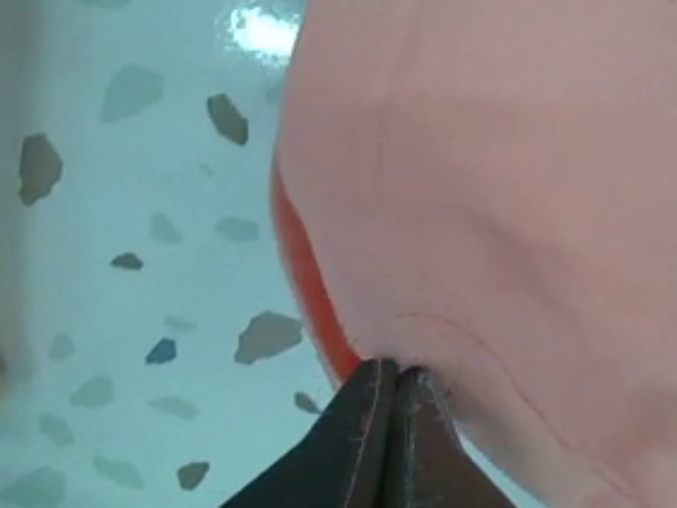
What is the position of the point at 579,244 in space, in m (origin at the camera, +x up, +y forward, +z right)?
(0.002, 0.224, 0.059)

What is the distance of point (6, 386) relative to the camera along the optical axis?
0.943ft

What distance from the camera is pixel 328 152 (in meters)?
0.229

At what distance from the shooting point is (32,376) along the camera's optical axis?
0.931 feet

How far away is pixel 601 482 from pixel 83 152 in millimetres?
160

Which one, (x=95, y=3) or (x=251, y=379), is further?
(x=251, y=379)

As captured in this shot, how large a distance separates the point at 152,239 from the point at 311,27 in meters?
0.073

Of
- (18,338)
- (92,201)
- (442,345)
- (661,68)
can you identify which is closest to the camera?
(661,68)

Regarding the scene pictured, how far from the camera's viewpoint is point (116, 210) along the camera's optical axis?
0.836 feet

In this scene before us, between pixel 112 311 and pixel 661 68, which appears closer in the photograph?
pixel 661 68

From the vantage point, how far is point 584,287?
0.228 m

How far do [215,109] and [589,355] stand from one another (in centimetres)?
11.2

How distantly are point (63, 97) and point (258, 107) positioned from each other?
51 millimetres

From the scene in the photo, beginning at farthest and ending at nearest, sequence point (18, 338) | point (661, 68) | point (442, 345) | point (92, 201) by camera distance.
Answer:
point (18, 338) > point (92, 201) > point (442, 345) > point (661, 68)

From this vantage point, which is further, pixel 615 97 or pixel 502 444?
pixel 502 444

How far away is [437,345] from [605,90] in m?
0.074

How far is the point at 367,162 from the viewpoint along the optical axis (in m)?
0.227

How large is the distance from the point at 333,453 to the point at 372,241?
0.430 feet

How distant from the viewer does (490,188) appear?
22.3 cm

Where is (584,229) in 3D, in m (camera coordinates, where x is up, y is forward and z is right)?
(0.006, 0.223, 0.060)

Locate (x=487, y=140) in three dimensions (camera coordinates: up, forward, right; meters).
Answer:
(0.027, 0.219, 0.035)

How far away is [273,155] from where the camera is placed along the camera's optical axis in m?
0.237

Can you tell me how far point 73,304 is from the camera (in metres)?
0.270
